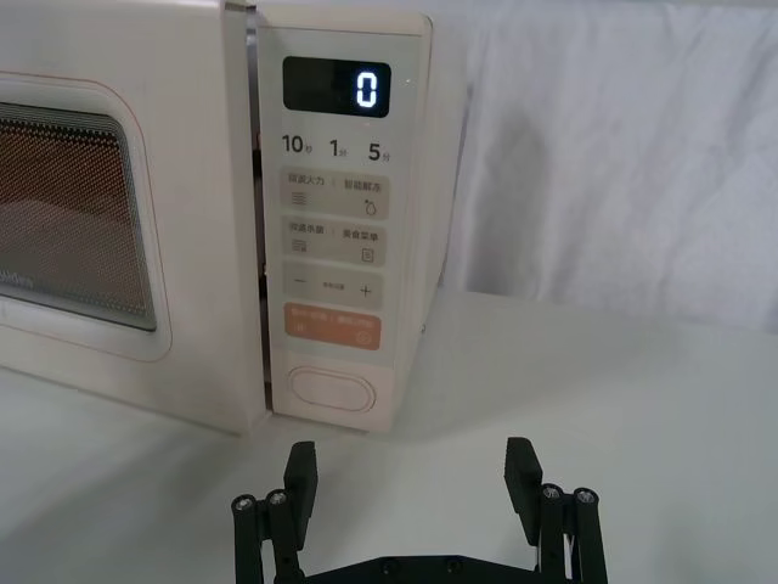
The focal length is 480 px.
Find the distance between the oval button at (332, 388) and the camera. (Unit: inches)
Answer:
12.0 inches
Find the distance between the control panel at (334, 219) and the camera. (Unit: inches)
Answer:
10.0 inches
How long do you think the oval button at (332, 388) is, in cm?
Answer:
5.7 centimeters
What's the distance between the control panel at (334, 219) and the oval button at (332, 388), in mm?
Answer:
111 millimeters
